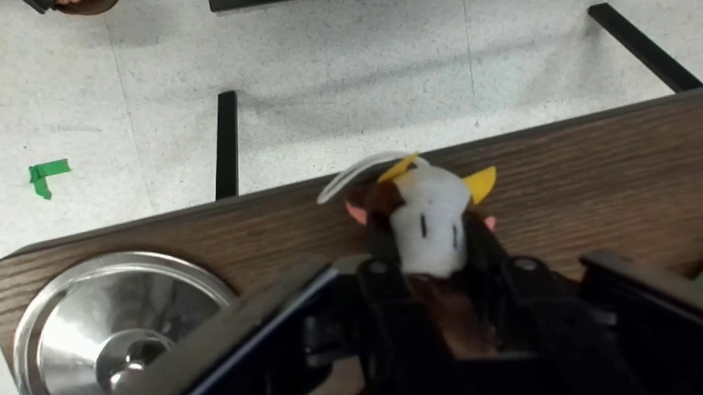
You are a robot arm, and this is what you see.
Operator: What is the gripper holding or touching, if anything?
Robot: The gripper's fingers are around a plush animal with a white face and yellow horns.
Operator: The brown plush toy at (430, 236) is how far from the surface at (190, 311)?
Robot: 4.2 inches
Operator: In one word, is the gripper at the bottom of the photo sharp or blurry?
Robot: Blurry
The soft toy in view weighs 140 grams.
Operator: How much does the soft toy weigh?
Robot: 140 grams
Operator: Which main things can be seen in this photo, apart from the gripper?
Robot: Plush toy, round metal object, wooden surface, green tape, pale floor
